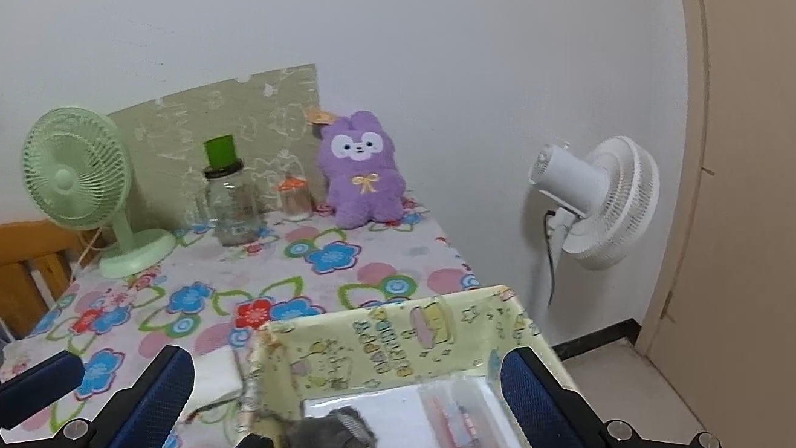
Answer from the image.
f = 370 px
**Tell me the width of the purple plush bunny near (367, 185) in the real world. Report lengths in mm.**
roughly 118 millimetres

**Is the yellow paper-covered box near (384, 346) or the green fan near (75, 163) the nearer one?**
the yellow paper-covered box

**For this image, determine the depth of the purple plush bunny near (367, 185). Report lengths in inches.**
roughly 24.1 inches

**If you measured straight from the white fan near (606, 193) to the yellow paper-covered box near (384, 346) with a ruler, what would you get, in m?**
roughly 0.591 metres

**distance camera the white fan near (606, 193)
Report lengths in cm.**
roughly 58.8 centimetres

